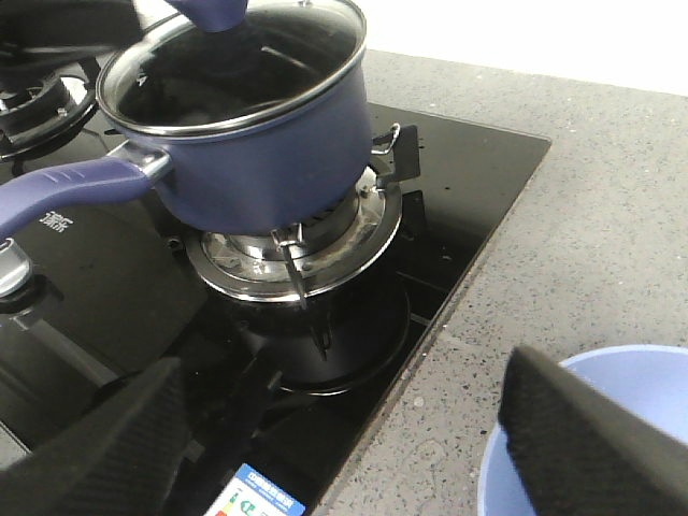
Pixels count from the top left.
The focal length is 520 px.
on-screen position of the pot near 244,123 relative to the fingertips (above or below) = above
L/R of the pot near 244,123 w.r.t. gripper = left
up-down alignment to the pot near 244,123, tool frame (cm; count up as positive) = 3.6
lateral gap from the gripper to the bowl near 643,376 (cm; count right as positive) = 13.8
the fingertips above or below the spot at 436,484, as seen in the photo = above
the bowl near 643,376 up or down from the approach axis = down
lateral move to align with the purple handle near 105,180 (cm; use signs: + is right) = -12.2
